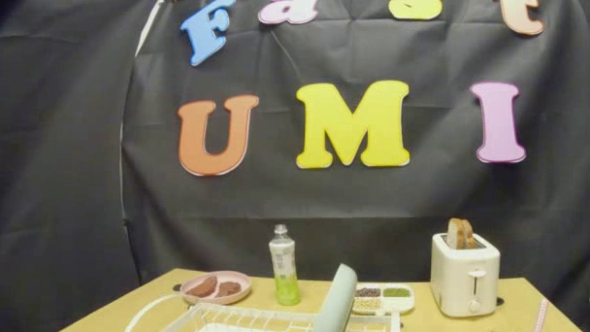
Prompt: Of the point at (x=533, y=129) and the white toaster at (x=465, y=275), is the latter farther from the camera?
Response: Nope.

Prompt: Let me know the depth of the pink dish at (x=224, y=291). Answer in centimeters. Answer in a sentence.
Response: The depth of the pink dish at (x=224, y=291) is 78.2 centimeters.

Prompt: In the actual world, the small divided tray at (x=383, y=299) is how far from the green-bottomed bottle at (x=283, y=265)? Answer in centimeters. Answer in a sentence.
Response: In the real scene, the small divided tray at (x=383, y=299) and the green-bottomed bottle at (x=283, y=265) are separated by 26.0 centimeters, point to point.

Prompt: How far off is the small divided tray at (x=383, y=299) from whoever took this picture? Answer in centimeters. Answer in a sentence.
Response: Measured from the camera, the small divided tray at (x=383, y=299) is 65.6 centimeters away.

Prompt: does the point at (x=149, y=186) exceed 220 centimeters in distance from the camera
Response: Nope.

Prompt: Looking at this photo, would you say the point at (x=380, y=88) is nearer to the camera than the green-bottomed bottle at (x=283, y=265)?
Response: Nope.

